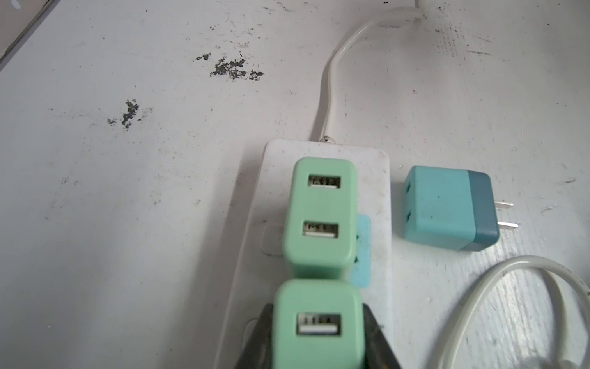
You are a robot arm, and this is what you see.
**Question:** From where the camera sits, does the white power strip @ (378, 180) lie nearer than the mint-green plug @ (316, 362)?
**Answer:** no

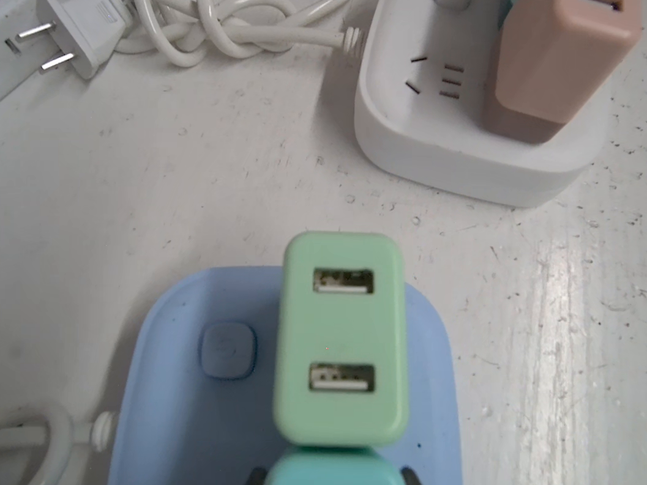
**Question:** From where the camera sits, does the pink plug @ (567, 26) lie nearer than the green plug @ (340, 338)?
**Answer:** no

